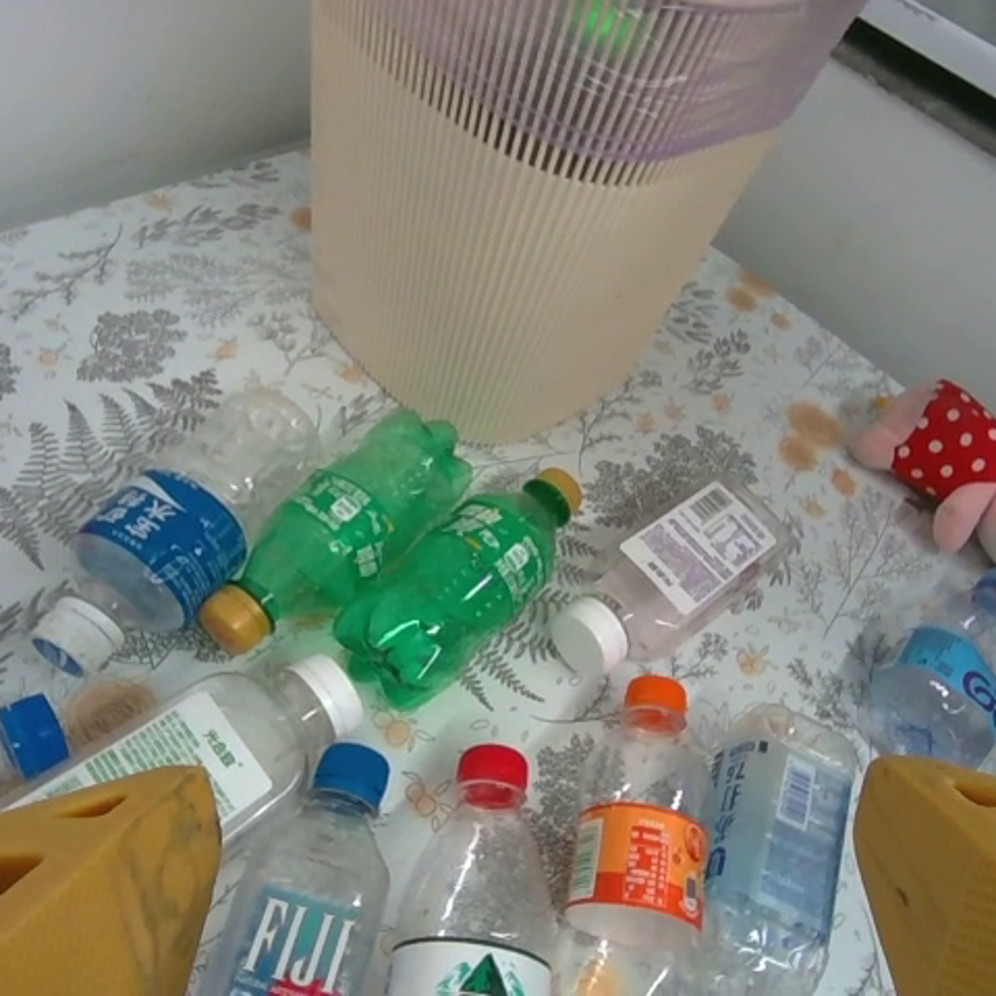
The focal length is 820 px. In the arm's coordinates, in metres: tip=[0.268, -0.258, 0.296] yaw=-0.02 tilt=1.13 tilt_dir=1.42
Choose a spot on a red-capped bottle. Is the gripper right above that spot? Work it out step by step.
Red-capped bottle: at (478, 874)
Spot straight below the gripper: below the image
Offset right in the image ≈ 0.043 m
Offset up in the image ≈ 0.053 m
Image right, in the arm's axes = (cos(yaw), sin(yaw)) = (cos(-0.02), sin(-0.02)) = (1.000, -0.020)
Image up, in the arm's axes = (-sin(yaw), cos(yaw)) = (0.020, 1.000)
Move = offset right * image right + offset up * image up = 0.043 * (1.000, -0.020) + 0.053 * (0.020, 1.000) = (0.044, 0.052) m
New position = tip + move = (0.268, -0.258) + (0.044, 0.052) = (0.312, -0.206) m
Length of the move = sqrt(0.044^2 + 0.052^2) = 0.068 m
Lined up (within 0.02 m)? 0.068 >= 0.02, so no
